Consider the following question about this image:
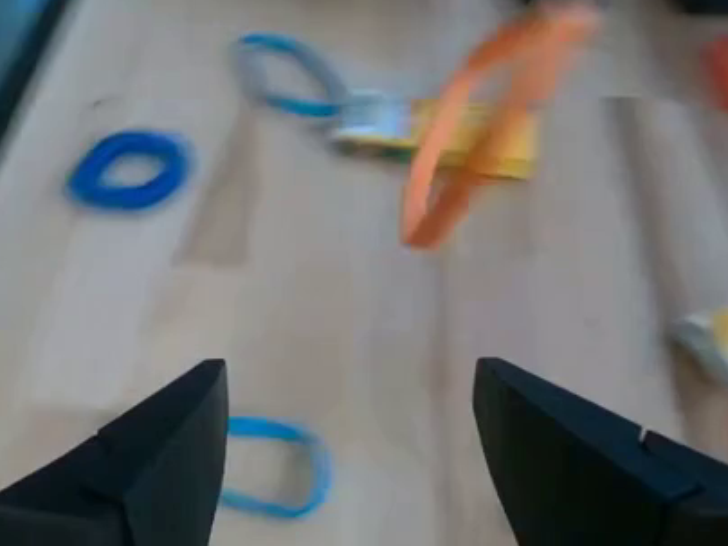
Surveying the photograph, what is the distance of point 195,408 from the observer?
0.262 feet

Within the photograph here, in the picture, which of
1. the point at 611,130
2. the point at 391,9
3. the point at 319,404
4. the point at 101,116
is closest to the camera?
the point at 319,404

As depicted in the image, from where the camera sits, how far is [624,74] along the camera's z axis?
1.151 ft

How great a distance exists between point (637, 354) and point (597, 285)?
0.113 ft

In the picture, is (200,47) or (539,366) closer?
(539,366)

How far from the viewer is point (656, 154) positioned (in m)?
0.32

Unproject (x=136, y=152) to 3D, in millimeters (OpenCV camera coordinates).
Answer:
(-116, -61, 288)

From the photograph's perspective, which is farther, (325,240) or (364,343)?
(325,240)

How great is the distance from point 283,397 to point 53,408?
0.09 meters

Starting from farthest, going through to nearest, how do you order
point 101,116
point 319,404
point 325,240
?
point 101,116 → point 325,240 → point 319,404

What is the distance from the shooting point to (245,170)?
29.0cm

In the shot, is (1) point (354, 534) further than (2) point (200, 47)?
No

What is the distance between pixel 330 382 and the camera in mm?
238

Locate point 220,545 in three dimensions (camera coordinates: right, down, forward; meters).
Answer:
(-0.051, 0.097, 0.203)

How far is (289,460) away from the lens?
22.0cm

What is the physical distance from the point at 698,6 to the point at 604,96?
0.329ft

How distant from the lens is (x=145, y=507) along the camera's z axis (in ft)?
0.20

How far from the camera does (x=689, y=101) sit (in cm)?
34.3

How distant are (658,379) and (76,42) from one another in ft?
1.14

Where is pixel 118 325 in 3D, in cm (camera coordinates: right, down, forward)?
(-10.6, 2.2, 24.1)

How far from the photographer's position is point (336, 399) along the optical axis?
0.23 meters

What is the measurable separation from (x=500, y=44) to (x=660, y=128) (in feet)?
0.81

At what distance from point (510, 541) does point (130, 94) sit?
0.28 meters
